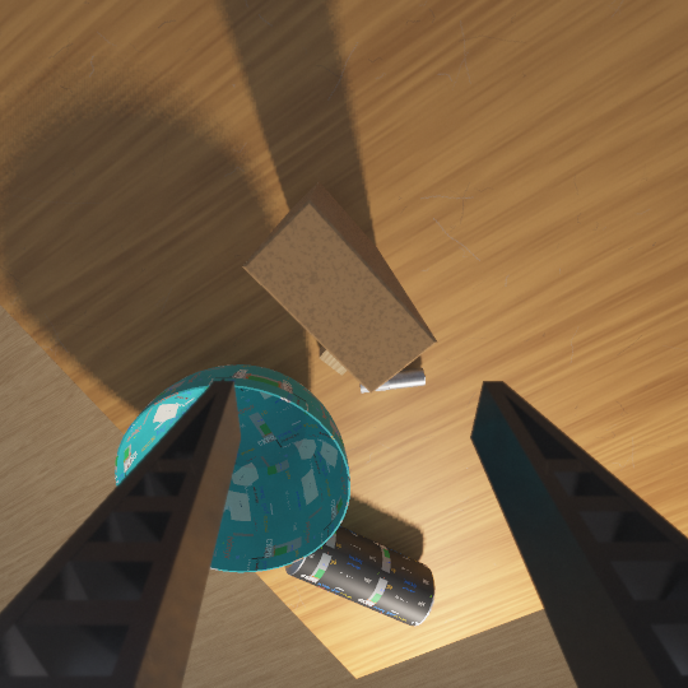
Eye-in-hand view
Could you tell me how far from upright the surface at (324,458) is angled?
32 deg
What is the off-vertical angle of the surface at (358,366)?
89 deg
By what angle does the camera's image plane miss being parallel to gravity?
67 deg
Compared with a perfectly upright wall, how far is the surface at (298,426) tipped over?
89 deg
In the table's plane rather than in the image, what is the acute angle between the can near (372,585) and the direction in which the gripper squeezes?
31 deg
